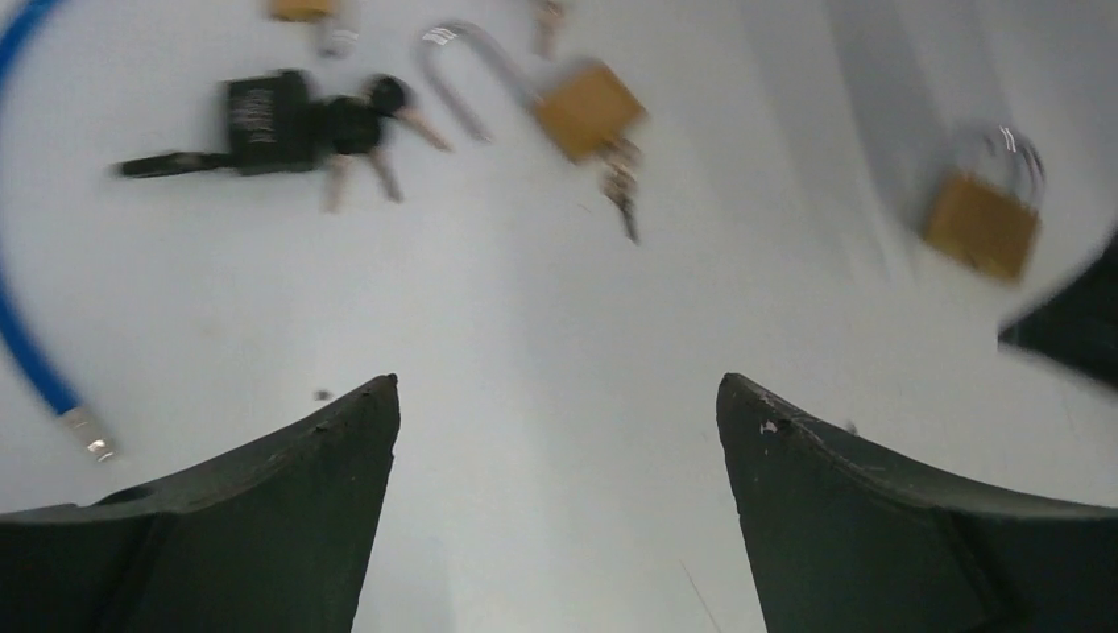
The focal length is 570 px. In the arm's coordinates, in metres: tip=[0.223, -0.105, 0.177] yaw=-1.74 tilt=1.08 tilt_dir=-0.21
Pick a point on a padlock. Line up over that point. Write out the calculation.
Padlock: at (984, 220)
Spot straight below the gripper: (539, 415)
Error right in the image ≈ 0.274 m
Error up in the image ≈ 0.115 m
Image right, in the arm's axes = (cos(yaw), sin(yaw)) = (cos(-1.74), sin(-1.74)) = (-0.168, -0.986)
Image up, in the arm's axes = (-sin(yaw), cos(yaw)) = (0.986, -0.168)
Move = error right × image right + error up × image up = 0.274 × (-0.168, -0.986) + 0.115 × (0.986, -0.168) = (0.067, -0.289) m
Target = tip + move = (0.223, -0.105) + (0.067, -0.289) = (0.290, -0.394) m
Length of the move = √(0.067² + (-0.289)²) = 0.297 m
Lined up to begin with (within 0.02 m)? 0.297 ≥ 0.02, so no
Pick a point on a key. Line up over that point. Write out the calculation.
Key: at (385, 91)
Spot straight below the gripper: (539, 415)
Error right in the image ≈ -0.094 m
Error up in the image ≈ 0.192 m
Image right, in the arm's axes = (cos(yaw), sin(yaw)) = (cos(-1.74), sin(-1.74)) = (-0.168, -0.986)
Image up, in the arm's axes = (-sin(yaw), cos(yaw)) = (0.986, -0.168)
Move = error right × image right + error up × image up = -0.094 × (-0.168, -0.986) + 0.192 × (0.986, -0.168) = (0.205, 0.060) m
Target = tip + move = (0.223, -0.105) + (0.205, 0.060) = (0.428, -0.045) m
Length of the move = √(0.205² + 0.060²) = 0.214 m
Lined up to begin with (within 0.02 m)? 0.214 ≥ 0.02, so no
